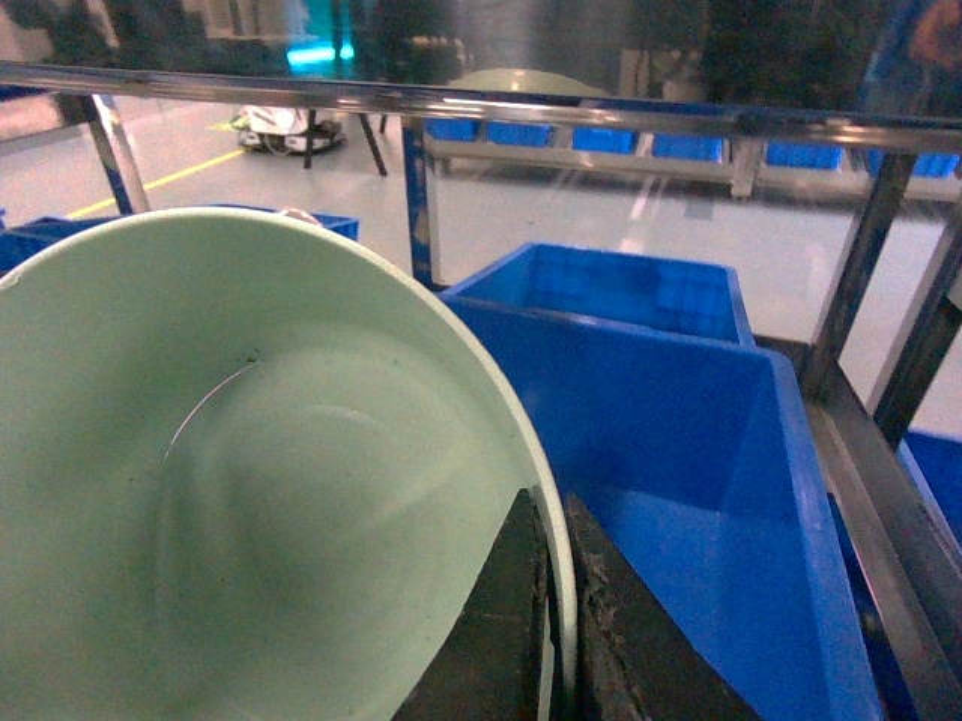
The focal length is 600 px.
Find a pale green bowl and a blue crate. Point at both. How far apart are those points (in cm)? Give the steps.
Pale green bowl: pixel (268, 457), depth ~ 13.4 cm
Blue crate: pixel (677, 296), depth ~ 94.8 cm
Gap across the image ~ 37.1 cm
Depth gap = 94.8 - 13.4 = 81.4 cm
Total distance = sqrt(gap across the image**2 + depth gap**2) = sqrt(37.1**2 + 81.4**2) = 89.5 cm
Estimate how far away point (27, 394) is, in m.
0.114
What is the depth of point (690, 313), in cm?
94.7
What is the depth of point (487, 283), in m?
0.765
